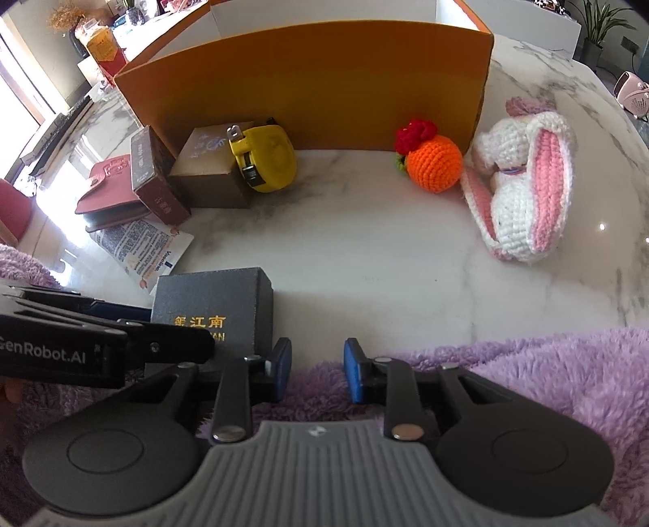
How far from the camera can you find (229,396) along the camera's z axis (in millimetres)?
72

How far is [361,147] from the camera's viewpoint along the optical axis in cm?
23.8

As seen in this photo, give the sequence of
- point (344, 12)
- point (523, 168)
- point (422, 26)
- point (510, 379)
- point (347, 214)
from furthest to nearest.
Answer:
1. point (344, 12)
2. point (347, 214)
3. point (523, 168)
4. point (422, 26)
5. point (510, 379)

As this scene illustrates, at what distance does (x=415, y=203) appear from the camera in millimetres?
212

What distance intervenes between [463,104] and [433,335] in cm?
16.1

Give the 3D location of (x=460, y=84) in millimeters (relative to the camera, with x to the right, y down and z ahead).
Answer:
(95, -127, 160)

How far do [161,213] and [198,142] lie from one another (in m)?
0.064

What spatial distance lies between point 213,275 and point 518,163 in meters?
0.205

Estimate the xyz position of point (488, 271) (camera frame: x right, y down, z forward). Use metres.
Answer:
(0.113, -0.001, 0.183)

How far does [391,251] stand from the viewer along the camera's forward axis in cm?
19.9

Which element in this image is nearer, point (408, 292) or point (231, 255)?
point (408, 292)

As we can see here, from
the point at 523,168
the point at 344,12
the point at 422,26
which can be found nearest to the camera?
the point at 422,26

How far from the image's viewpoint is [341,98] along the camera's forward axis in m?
0.194

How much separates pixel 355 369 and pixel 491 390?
1.85 inches

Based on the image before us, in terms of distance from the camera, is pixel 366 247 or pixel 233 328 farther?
pixel 366 247

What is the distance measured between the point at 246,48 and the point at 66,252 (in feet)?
0.955

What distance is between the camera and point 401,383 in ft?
0.262

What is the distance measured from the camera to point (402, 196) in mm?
217

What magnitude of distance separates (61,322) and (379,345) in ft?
0.529

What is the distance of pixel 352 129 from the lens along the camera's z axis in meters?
0.221

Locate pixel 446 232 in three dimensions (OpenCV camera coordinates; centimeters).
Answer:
(8.9, -2.9, 19.9)

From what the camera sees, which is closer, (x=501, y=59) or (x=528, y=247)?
(x=528, y=247)

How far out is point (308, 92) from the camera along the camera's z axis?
0.631 feet
